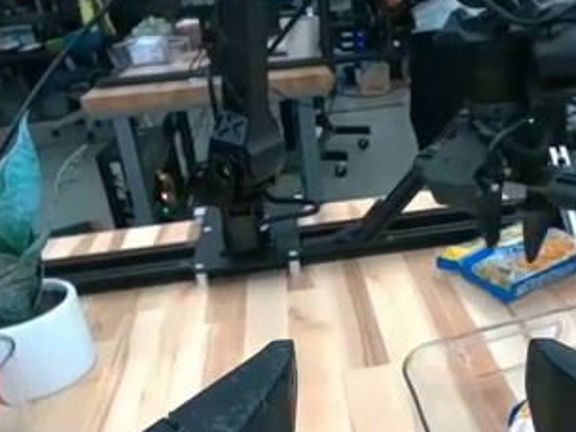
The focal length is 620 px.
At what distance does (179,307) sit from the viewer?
713 millimetres

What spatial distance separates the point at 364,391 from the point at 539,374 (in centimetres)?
45.4

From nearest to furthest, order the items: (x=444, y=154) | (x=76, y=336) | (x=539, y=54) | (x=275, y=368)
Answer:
(x=275, y=368)
(x=539, y=54)
(x=444, y=154)
(x=76, y=336)

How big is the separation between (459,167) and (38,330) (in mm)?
390

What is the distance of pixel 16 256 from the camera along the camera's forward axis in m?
0.538

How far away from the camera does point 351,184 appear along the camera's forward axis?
10.490ft

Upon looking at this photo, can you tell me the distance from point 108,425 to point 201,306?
19.9 cm

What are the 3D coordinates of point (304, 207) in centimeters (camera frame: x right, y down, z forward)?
(2.4, -1.1, 84.5)

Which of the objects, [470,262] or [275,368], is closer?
[275,368]

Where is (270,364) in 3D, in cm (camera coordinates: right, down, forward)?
(-0.3, 2.3, 9.3)

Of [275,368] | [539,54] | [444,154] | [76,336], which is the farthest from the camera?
[76,336]

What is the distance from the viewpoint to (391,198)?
2.527 feet

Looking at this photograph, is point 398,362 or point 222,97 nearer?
point 398,362

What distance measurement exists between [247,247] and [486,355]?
32.3 centimetres

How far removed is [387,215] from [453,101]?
0.992 feet

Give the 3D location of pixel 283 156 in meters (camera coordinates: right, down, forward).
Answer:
(-0.003, -0.068, 0.720)

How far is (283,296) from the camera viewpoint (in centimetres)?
71.1

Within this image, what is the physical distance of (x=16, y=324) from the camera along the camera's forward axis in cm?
55.1

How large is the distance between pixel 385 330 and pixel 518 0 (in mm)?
331

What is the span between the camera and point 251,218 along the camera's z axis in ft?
2.401

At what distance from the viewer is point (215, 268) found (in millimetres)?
746

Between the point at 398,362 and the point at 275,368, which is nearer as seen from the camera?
the point at 275,368

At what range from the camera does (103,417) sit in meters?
0.547
